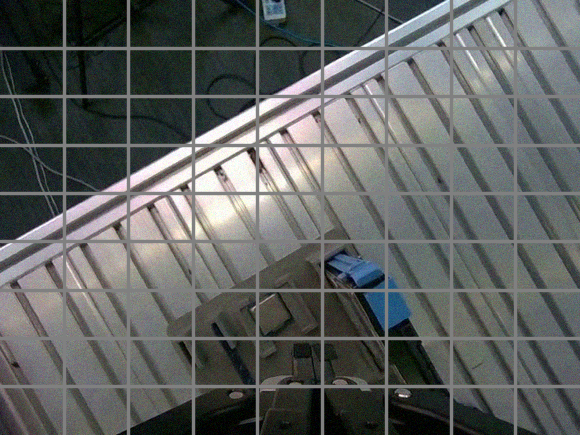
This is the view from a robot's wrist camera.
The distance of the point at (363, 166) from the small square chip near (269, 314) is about 183 millimetres.
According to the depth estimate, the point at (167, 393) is 368 millimetres from the camera.
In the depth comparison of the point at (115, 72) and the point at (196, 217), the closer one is the point at (196, 217).
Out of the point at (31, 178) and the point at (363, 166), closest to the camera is the point at (363, 166).
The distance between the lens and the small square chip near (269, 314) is 357 millimetres.
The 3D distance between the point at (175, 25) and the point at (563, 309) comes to 1328 millimetres.
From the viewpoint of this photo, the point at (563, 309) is 386 millimetres away.
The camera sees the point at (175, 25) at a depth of 1224 millimetres.
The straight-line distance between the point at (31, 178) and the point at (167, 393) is 1159 millimetres.
